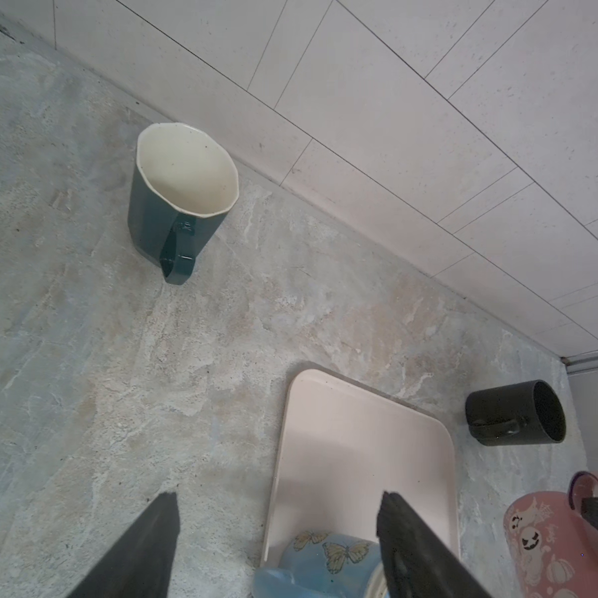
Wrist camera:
Which horizontal direction in the frame leads the dark teal mug to the teal handle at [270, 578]?
Answer: Right
Which direction on screen, down or up, brings the teal handle to the dark teal mug?
Answer: Up
